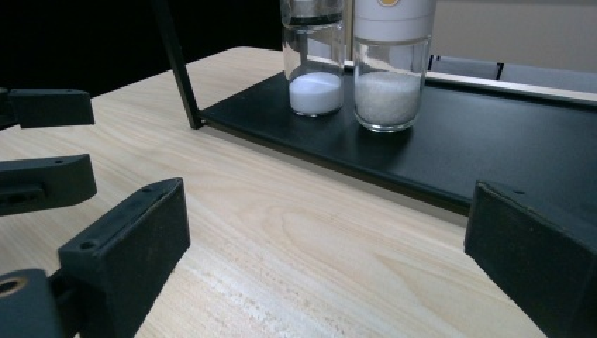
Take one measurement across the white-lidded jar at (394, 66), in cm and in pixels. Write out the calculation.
Physical size ≈ 5.6 cm
Edge pixels: (355, 66), (427, 66)
Size in the image = 427 - 355 = 72 px
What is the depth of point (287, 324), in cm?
15.3
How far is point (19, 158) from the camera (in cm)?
30.2
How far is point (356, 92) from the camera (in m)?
0.27
